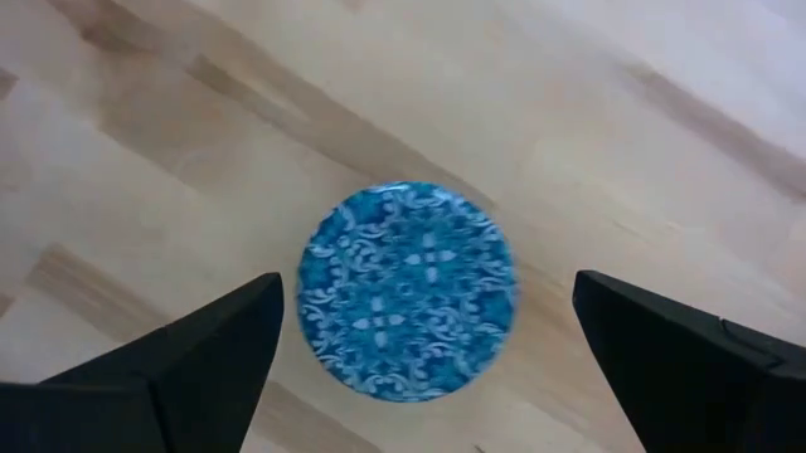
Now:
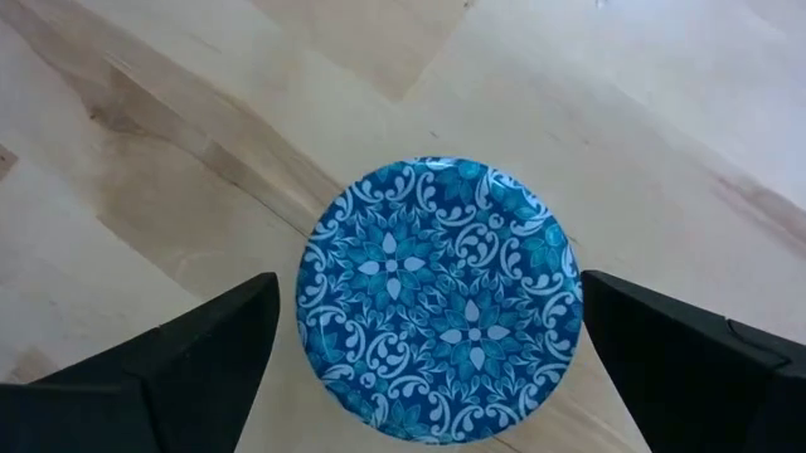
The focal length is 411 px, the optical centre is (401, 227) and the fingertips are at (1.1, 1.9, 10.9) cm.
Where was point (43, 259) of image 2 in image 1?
[51, 167]
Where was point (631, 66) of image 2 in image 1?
out of view
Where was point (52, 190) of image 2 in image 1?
[52, 106]
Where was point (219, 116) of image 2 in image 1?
[201, 31]
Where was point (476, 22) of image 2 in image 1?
out of view
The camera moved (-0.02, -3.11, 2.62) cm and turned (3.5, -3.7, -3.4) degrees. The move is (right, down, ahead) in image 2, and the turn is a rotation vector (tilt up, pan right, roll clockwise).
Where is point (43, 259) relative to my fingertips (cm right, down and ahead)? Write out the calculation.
Same point in image 1: (51, 167)
Lens distortion: small
With the camera's turn undone = (51, 167) rotated by (-3.5, 3.7, 3.4) degrees = (100, 176)
Parallax in y = 176 - 259 = -83 px
Pixels from centre = 176 - 227 = -51 px
Depth = (focal length * move down - pixels from centre * move ahead) / parallax = (411 * (-3.11) - (-51) * 2.62) / (-83) = (-1278.21 - (-133.62)) / (-83) = -1144.59 / (-83) = 13.8 cm
Right of the camera ≈ -12.2 cm
Down from the camera ≈ 1.1 cm
Offset = (right, down, depth) - fingertips = (-12.2, 1.1, 13.8) - (1.1, 1.9, 10.9) = (-13.3, -0.8, 2.9) cm
Is that point where the fingertips would close? no
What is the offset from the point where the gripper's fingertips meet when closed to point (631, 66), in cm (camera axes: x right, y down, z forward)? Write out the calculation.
Same point in image 1: out of view, so can't triangulate
Depth ≈ 12.9 cm
Right of the camera ≈ 7.3 cm
Down from the camera ≈ -5.2 cm
Offset = (right, down, depth) - fingertips = (7.3, -5.2, 12.9) - (1.1, 1.9, 10.9) = (6.2, -7.1, 2.0) cm
Is that point where the fingertips would close? no
